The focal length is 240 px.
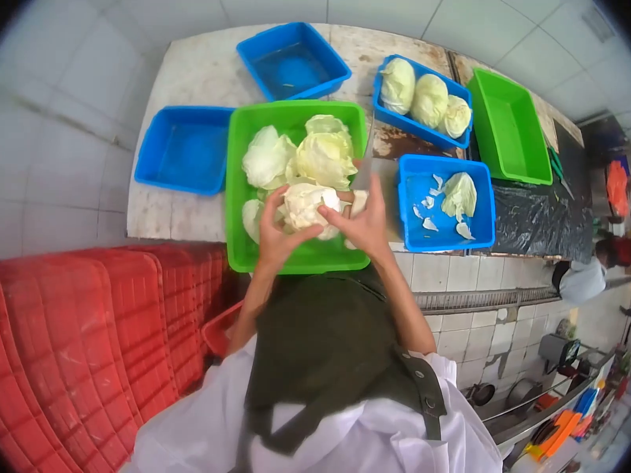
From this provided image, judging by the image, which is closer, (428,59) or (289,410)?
(289,410)

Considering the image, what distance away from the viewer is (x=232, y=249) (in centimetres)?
51.4

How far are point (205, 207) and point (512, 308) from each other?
7.800 feet

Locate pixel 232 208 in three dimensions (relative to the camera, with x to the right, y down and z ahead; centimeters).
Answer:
(-18.4, -6.3, 51.6)

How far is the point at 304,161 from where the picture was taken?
1.670 feet

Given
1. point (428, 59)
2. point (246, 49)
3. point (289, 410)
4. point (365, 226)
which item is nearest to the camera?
point (289, 410)

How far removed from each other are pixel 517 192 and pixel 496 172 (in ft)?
0.74

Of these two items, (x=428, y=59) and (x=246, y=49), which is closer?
(x=246, y=49)

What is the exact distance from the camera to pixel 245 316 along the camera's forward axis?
16.58 inches

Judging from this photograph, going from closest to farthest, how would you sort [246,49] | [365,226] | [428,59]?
[365,226] < [246,49] < [428,59]

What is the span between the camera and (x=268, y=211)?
16.97 inches

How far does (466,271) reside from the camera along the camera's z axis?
157.6 centimetres

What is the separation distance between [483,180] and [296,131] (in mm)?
553

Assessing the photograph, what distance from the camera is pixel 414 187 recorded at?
0.64m

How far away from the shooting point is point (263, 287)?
420 millimetres

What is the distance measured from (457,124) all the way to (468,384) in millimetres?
2094

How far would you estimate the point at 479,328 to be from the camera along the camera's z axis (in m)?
1.55

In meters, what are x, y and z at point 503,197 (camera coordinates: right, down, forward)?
(0.661, -0.145, 0.659)

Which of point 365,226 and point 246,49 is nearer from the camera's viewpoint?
point 365,226

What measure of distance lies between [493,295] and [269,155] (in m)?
2.01

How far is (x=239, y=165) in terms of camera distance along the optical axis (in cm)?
53.4

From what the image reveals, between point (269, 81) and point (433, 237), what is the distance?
2.242ft

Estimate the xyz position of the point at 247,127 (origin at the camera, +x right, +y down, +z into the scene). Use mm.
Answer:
(-160, -261, 522)
